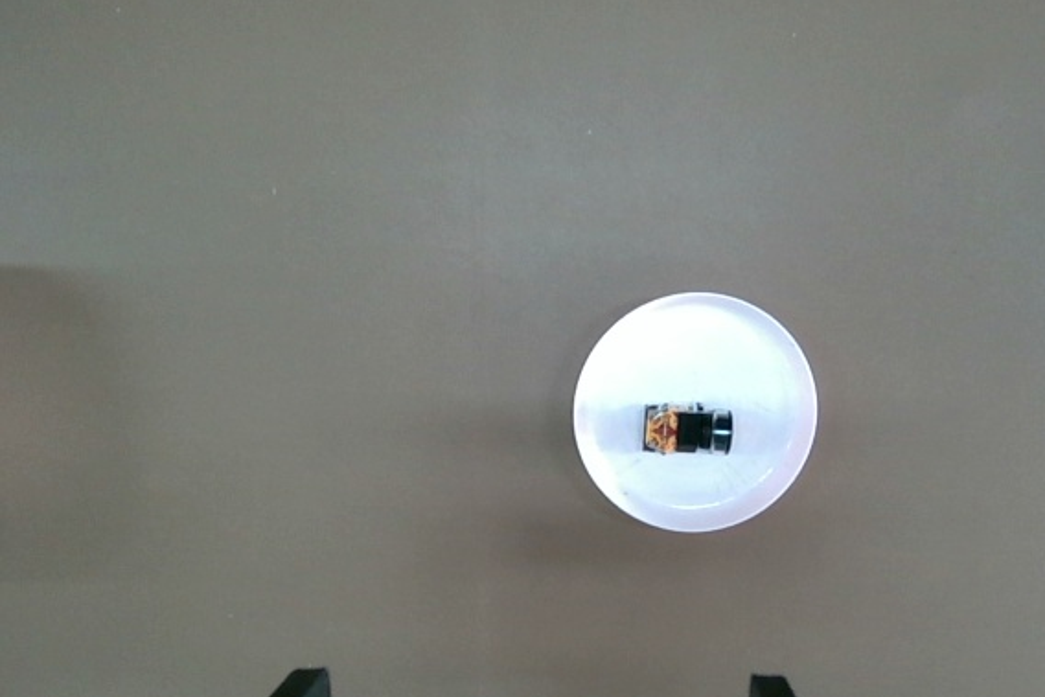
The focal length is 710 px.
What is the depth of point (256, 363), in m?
0.556
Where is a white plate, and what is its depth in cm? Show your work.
Pixel: (709, 348)
Opposite edges: (574, 411), (815, 411)
Size in pixels = 815 - 574 = 241 px
Physical size ≈ 18.3 cm
Depth = focal length · physical size / size in pixels = 710 · 18.3 / 241 = 53.9 cm
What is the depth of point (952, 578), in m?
0.582
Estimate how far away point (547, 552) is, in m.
0.583
